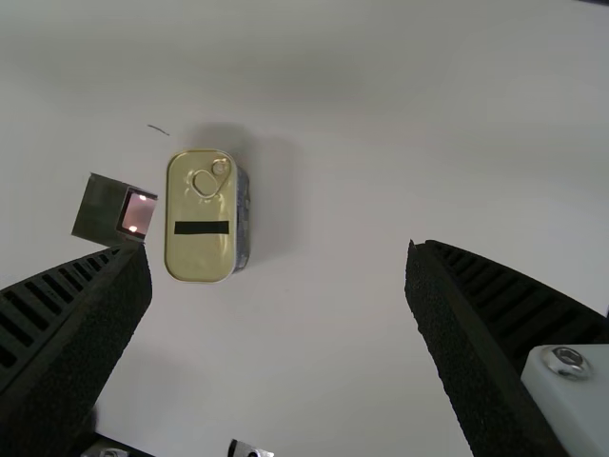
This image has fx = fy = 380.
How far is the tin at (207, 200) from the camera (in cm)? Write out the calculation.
True span ≈ 10.0 cm
Edge pixels: (206, 282), (208, 150)
Apparent span = √((208 − 206)² + (282 − 150)²) = 132 px
Depth = focal length × true span / apparent span = 380 × 10.0 / 132 = 28.8 cm
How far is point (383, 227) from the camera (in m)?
0.314
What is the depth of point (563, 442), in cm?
5.4
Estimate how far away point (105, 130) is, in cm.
34.6
